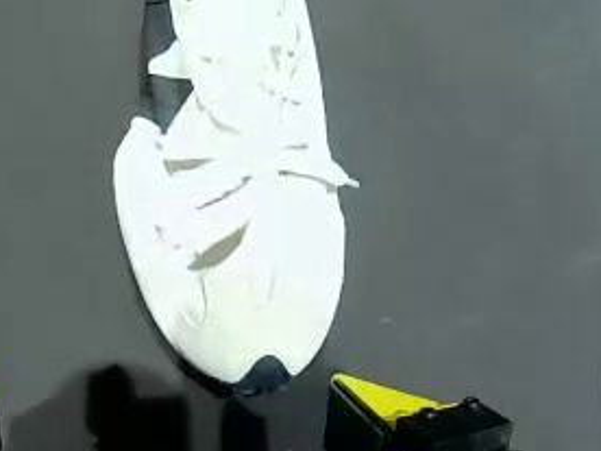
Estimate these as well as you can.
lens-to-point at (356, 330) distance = 25cm
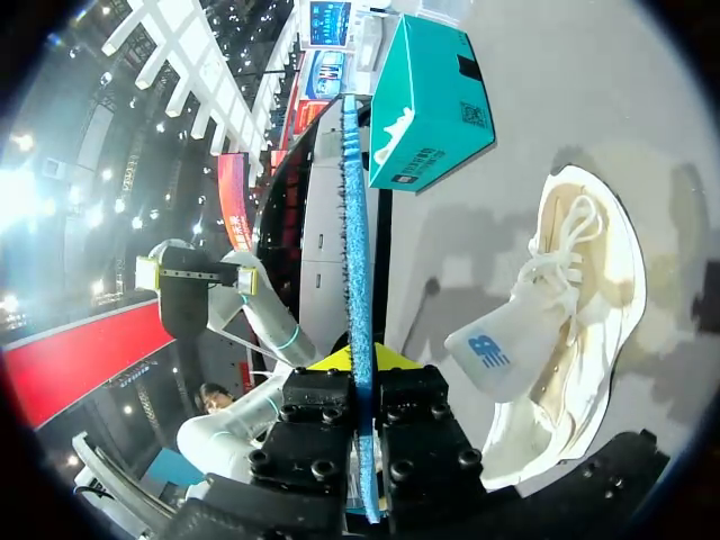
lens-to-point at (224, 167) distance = 526cm
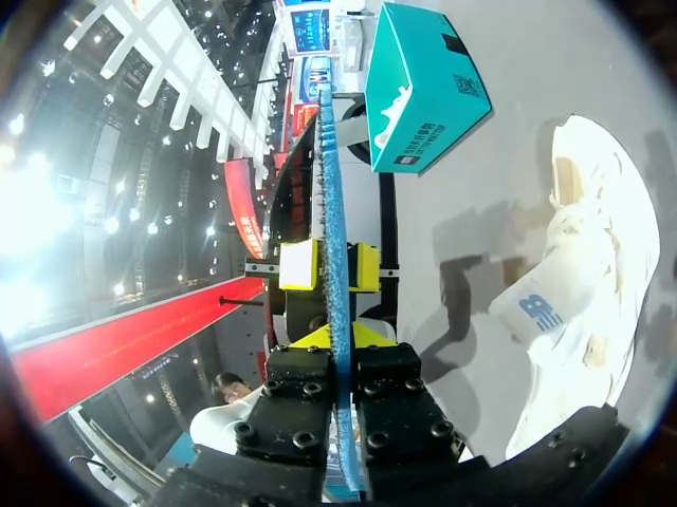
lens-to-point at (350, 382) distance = 8cm
